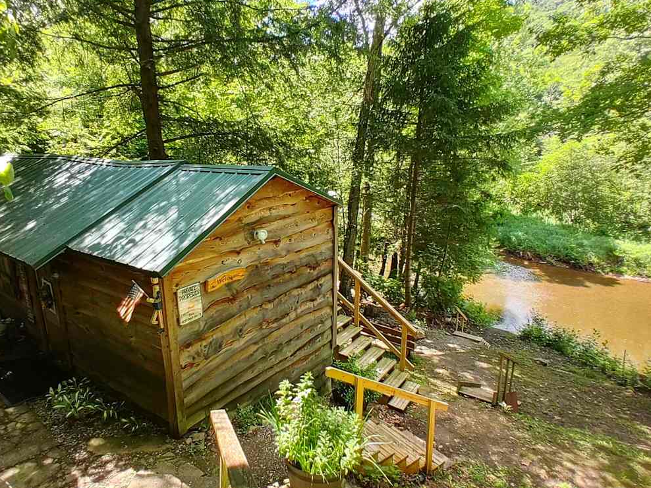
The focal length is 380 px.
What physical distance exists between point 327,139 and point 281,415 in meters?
8.97

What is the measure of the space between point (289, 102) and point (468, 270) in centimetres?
887

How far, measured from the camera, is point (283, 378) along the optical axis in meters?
6.35

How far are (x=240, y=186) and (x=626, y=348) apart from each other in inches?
615

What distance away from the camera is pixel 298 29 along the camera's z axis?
8.14 m

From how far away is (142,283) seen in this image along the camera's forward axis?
4.34 m

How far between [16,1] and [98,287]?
5.50m

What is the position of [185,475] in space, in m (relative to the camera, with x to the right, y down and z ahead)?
(-1.60, 2.62, 4.05)

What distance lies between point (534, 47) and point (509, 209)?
75.0 ft

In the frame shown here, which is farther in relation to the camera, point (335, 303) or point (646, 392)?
point (646, 392)

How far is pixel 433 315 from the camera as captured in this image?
581 inches

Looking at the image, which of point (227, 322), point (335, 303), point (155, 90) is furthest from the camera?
point (155, 90)

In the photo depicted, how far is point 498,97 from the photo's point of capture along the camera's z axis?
39.8 ft

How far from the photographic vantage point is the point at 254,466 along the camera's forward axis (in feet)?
14.5

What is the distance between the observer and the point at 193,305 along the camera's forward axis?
4560 millimetres

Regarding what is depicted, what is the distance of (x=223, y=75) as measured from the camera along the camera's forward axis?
8.50 m

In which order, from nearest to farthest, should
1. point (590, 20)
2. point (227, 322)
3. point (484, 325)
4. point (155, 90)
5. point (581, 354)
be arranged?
point (227, 322), point (155, 90), point (590, 20), point (581, 354), point (484, 325)

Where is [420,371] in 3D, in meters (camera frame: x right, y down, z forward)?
(2.27, 3.12, 9.42)

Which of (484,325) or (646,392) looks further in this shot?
(484,325)

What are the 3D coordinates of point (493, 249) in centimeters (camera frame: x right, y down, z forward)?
(795, 32, 1912)

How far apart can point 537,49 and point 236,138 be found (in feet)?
29.4

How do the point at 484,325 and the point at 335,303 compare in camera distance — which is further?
the point at 484,325

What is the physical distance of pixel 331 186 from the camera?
37.0 ft
